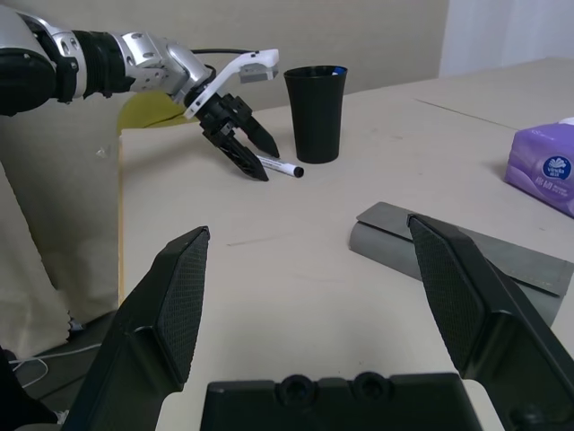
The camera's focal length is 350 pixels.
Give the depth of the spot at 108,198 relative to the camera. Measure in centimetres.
121.1cm.

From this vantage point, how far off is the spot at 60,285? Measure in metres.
1.258m.

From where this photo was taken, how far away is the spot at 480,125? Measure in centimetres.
59.1cm.

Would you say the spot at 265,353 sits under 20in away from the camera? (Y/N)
Y.

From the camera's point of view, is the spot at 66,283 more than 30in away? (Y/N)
Y.

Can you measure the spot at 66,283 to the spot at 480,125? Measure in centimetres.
136.8cm.

